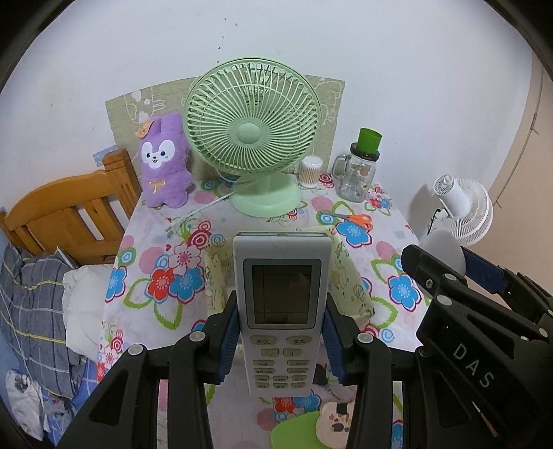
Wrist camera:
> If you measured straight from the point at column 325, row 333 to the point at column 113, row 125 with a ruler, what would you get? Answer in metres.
0.614
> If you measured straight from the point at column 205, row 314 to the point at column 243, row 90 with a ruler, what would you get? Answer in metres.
0.336
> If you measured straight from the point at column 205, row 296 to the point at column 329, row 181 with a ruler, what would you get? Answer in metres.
0.443
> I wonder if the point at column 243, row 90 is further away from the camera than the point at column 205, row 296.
No
